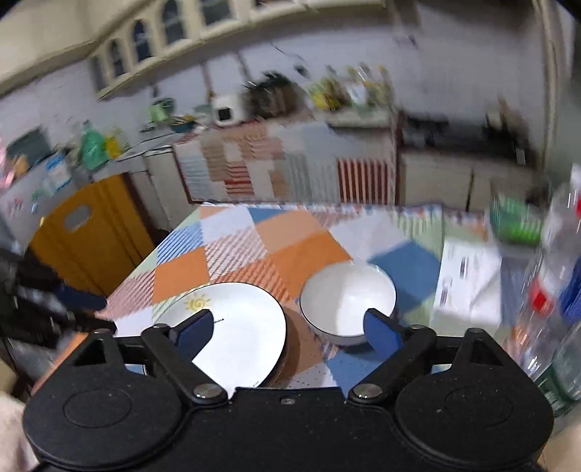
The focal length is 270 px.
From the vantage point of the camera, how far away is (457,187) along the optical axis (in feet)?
3.44

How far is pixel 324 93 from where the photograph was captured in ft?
4.42

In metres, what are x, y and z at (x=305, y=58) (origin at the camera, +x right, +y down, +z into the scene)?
(0.111, -1.142, 1.292)

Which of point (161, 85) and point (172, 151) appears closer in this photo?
point (172, 151)

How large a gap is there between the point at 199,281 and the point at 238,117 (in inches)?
51.38

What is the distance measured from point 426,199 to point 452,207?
140 mm

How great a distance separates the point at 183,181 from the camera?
1718 millimetres

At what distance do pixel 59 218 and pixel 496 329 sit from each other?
0.94m

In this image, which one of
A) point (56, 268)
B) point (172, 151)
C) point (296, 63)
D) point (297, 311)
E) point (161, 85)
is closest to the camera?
point (297, 311)

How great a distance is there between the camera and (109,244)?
2.199ft

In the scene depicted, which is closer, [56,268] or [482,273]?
[482,273]

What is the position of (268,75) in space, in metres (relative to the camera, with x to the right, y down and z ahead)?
(-0.108, -1.037, 1.339)

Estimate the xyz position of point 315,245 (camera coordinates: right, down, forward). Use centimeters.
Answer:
(5.3, -1.4, 50.1)

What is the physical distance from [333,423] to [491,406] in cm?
3.7

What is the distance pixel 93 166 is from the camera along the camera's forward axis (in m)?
1.88

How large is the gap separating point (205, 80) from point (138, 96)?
0.81m

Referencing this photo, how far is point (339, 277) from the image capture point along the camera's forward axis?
1.196 ft

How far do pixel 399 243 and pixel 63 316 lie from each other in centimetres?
48.1

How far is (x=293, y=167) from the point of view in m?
1.35

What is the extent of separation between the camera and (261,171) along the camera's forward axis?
1.44 meters

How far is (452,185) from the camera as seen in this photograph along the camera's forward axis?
3.462ft

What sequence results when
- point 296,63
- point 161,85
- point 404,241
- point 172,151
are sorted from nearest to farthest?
point 404,241
point 296,63
point 172,151
point 161,85
